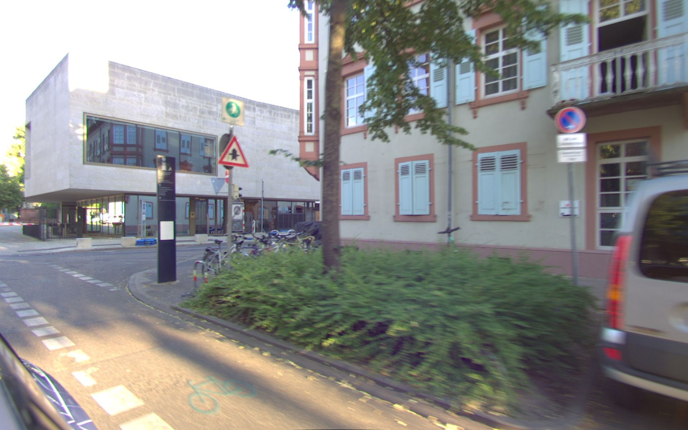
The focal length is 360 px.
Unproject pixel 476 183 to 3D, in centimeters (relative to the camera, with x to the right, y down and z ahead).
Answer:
(375, -80, 971)

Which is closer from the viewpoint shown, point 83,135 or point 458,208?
point 458,208

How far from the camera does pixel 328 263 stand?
6914 mm

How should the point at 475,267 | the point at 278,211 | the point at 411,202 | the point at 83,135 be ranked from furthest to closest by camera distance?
1. the point at 278,211
2. the point at 83,135
3. the point at 411,202
4. the point at 475,267

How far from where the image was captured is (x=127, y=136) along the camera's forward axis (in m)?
33.2

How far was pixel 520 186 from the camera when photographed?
900 cm

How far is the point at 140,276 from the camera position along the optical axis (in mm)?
9035

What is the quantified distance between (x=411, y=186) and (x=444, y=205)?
1.17 m

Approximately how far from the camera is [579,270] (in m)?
8.13

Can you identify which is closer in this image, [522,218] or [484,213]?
[522,218]

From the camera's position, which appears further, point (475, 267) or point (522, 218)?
point (522, 218)

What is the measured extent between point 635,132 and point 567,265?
307 centimetres

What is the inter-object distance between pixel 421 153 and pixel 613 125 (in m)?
4.60

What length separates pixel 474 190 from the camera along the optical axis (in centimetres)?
978

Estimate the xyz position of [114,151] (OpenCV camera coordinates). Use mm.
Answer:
(-20664, -5564, 33016)

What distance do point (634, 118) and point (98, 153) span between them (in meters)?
45.0

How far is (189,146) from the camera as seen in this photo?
37.6 metres

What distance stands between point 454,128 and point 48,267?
12.7 metres

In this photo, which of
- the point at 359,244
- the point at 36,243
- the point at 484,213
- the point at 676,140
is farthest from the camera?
the point at 36,243

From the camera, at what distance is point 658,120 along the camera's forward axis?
7.30 meters

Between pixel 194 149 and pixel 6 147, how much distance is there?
61.2 metres

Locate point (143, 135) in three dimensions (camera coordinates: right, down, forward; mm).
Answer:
(-18555, -7247, 33994)

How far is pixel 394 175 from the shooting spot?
11.5 meters
